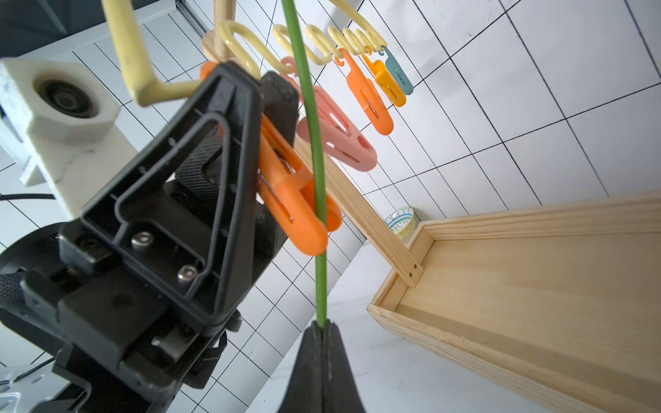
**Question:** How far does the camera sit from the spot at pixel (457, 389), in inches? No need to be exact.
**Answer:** about 12 inches

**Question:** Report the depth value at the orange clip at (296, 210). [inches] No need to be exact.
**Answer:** about 3 inches

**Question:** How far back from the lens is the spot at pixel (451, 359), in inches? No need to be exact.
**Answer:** about 13 inches

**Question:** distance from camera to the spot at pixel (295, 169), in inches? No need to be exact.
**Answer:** about 3 inches

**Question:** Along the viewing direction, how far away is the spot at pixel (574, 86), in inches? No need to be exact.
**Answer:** about 13 inches

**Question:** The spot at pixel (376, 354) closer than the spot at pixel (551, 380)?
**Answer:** no

